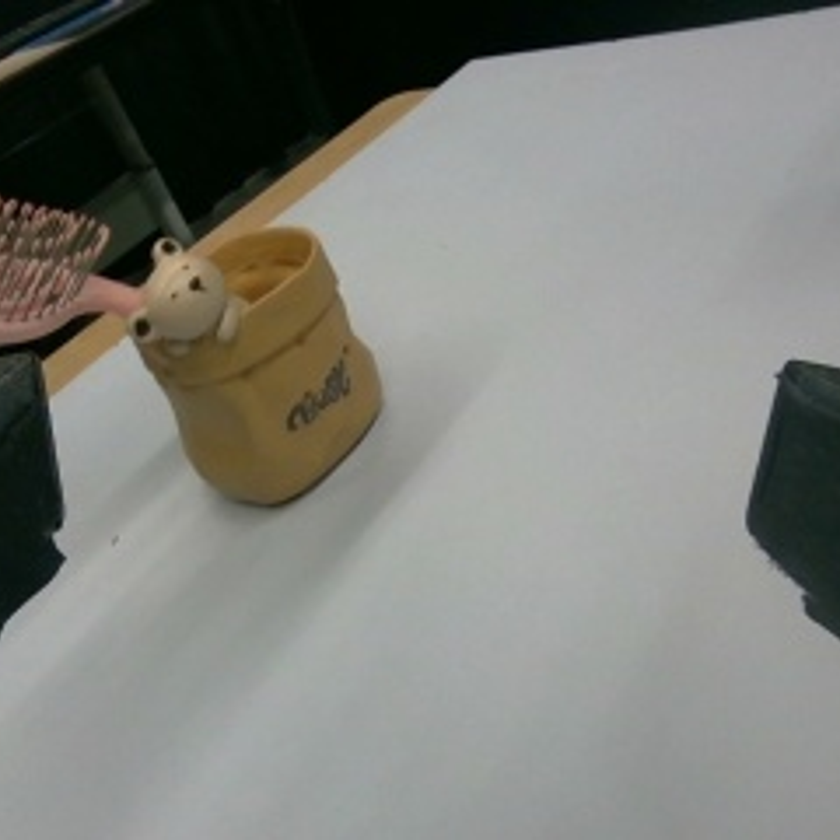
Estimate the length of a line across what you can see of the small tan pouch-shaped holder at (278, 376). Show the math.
Physical size ≈ 7.1 cm
Edge pixels: (168, 398), (344, 312)
Size in pixels = √((344 − 168)² + (398 − 312)²) = 196 px
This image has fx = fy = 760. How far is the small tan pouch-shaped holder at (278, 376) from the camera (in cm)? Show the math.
Depth = focal length × physical size / size in pixels = 760 × 7.1 / 196 = 27.5 cm
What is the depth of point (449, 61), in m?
1.37
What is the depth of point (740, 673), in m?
0.19
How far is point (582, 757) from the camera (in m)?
0.18
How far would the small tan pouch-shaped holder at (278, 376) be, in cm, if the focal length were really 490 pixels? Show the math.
Depth = focal length × physical size / size in pixels = 490 × 7.1 / 196 = 17.8 cm
